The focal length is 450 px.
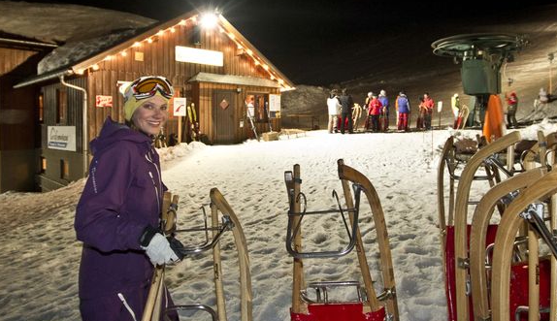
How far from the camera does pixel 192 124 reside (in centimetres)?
1964

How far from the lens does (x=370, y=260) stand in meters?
5.35

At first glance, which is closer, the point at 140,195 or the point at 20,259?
the point at 140,195

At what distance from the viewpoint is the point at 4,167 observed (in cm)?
2069

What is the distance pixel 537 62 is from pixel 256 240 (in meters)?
32.2

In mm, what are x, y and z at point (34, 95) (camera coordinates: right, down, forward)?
(-11464, -3070, 21463)

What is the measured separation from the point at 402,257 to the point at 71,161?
1613cm

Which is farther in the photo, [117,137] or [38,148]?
[38,148]

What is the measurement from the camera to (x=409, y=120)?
2486 cm

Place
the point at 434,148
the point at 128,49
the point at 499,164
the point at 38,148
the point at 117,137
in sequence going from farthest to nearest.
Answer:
the point at 38,148 → the point at 128,49 → the point at 434,148 → the point at 499,164 → the point at 117,137

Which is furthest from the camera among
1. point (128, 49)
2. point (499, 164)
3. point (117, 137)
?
point (128, 49)

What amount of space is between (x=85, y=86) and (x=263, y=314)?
15.2 m

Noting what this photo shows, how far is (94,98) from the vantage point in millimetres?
17162

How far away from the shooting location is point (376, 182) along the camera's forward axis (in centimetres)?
948

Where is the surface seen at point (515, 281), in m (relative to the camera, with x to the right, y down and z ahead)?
(1.50, 0.77, 2.83)

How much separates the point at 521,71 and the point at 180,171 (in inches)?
1016

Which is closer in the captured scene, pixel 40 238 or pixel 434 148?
pixel 40 238

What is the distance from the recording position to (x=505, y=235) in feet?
5.90

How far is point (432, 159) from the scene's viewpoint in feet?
36.6

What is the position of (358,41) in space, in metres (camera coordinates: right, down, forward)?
(11.12, -16.56, 61.78)

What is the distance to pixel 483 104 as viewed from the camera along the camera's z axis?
9.67 metres

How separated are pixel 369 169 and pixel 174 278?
665 cm

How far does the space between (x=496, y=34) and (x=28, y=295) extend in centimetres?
832
